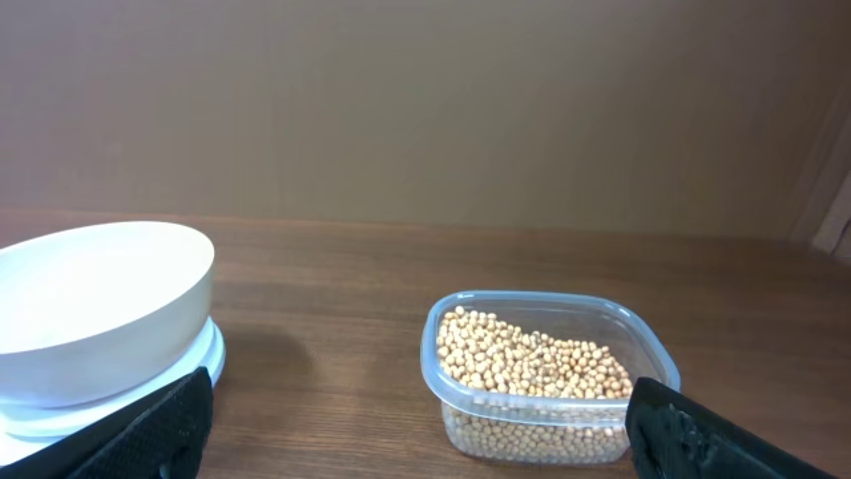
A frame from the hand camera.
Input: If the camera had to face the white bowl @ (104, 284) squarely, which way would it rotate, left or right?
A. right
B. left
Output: B. left
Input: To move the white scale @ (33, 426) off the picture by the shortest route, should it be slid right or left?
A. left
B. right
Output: A. left
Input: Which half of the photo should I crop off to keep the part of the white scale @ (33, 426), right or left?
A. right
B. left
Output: A. right
